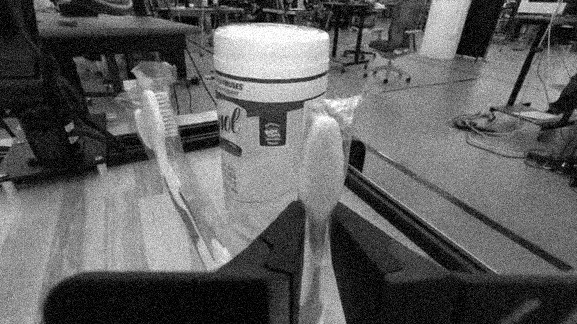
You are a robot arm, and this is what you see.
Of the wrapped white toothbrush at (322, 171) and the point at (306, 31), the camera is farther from the point at (306, 31).
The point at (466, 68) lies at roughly 516 centimetres from the camera.
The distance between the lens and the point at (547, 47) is 284 centimetres.
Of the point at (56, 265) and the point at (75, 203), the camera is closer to the point at (56, 265).
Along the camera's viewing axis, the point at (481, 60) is 543 centimetres out.
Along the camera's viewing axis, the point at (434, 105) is 344 centimetres out.
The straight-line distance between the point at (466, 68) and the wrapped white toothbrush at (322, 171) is 620 centimetres.
